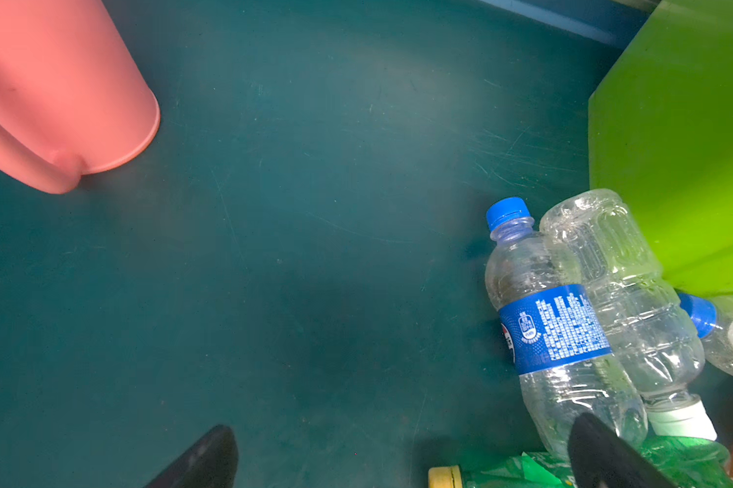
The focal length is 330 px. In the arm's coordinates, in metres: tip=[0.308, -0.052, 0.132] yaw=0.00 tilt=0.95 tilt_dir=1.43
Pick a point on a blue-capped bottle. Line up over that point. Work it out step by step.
Blue-capped bottle: pixel (572, 376)
Spot straight below the gripper: (354, 425)
Error right in the picture ≈ 0.119 m
Error up in the picture ≈ 0.022 m
Picture right, in the arm's axes = (cos(yaw), sin(yaw)) = (cos(0.00), sin(0.00)) = (1.000, 0.000)
Picture up, in the arm's axes = (-sin(yaw), cos(yaw)) = (0.000, 1.000)
Move = error right * picture right + error up * picture up = 0.119 * (1.000, 0.000) + 0.022 * (0.000, 1.000) = (0.119, 0.022) m
Target = tip + move = (0.308, -0.052) + (0.119, 0.022) = (0.427, -0.030) m
Length of the move = sqrt(0.119^2 + 0.022^2) = 0.121 m
Lined up to begin with (within 0.02 m)? 0.121 >= 0.02, so no
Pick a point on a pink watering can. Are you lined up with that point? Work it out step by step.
Pink watering can: pixel (42, 94)
Spot straight below the gripper: (354, 425)
Error right in the picture ≈ -0.182 m
Error up in the picture ≈ 0.149 m
Picture right, in the arm's axes = (cos(yaw), sin(yaw)) = (cos(0.00), sin(0.00)) = (1.000, 0.000)
Picture up, in the arm's axes = (-sin(yaw), cos(yaw)) = (0.000, 1.000)
Move = error right * picture right + error up * picture up = -0.182 * (1.000, 0.000) + 0.149 * (0.000, 1.000) = (-0.182, 0.149) m
Target = tip + move = (0.308, -0.052) + (-0.182, 0.149) = (0.126, 0.097) m
Length of the move = sqrt((-0.182)^2 + 0.149^2) = 0.235 m
Lined up (within 0.02 m)? 0.235 >= 0.02, so no
